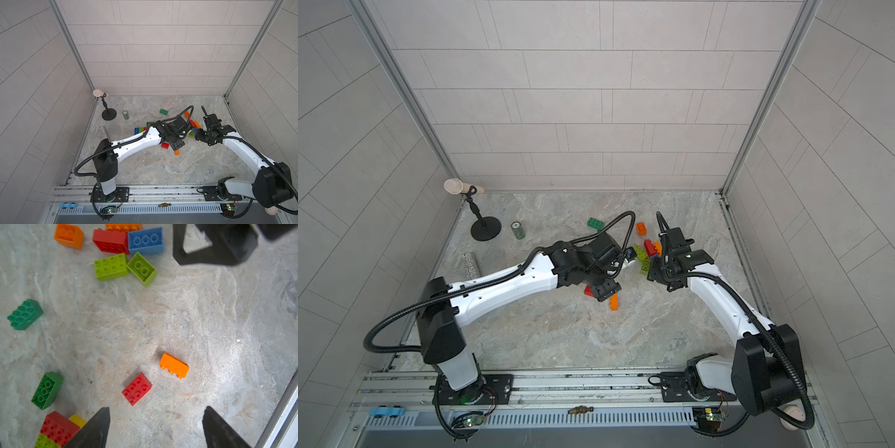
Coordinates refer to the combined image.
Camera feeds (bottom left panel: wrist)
Operator: Does the width of the red brick seen at column 136, row 388 exceed 4.5 centimeters? Answer yes or no.
Robot: No
Operator: Does the width of the small orange brick seen at column 174, row 365 exceed 1 centimeter? Answer yes or no.
Robot: Yes
Operator: Estimate the distance between the camera and the small orange brick seen at column 174, row 365. Use centimeters. Number only.
Robot: 22.1
